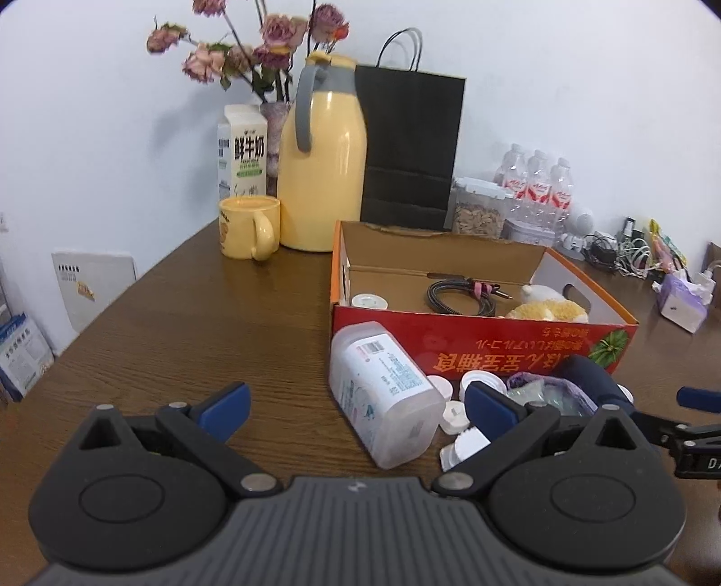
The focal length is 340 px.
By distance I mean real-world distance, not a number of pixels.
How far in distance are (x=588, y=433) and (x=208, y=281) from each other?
43.2 centimetres

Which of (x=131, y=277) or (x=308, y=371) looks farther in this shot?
(x=131, y=277)

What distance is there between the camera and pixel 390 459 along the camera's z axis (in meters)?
0.200

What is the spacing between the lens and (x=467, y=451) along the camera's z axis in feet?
0.632

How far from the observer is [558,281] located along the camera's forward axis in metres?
0.430

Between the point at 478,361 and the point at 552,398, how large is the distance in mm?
99

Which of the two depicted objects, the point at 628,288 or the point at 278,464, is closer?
the point at 278,464

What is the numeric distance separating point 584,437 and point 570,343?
0.814 ft

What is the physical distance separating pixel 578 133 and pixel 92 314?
1.575 metres

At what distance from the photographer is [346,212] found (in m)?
0.516

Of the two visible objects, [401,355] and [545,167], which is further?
[545,167]

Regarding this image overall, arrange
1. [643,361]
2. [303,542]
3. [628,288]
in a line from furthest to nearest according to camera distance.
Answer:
[628,288] > [643,361] > [303,542]

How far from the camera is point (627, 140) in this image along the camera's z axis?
1.956 ft

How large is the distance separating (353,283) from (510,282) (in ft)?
0.828

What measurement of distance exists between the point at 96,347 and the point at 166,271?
0.181 m

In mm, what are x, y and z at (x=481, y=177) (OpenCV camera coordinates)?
(281, -282, 697)

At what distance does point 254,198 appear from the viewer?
52.0 cm

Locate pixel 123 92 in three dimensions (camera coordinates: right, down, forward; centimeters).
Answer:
(-61.8, -54.9, 59.3)

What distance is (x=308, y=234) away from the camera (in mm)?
508

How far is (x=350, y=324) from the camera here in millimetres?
239

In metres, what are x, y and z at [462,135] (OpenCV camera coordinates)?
(0.228, -0.365, 0.655)

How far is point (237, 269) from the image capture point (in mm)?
450

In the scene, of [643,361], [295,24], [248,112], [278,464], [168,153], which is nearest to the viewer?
[278,464]
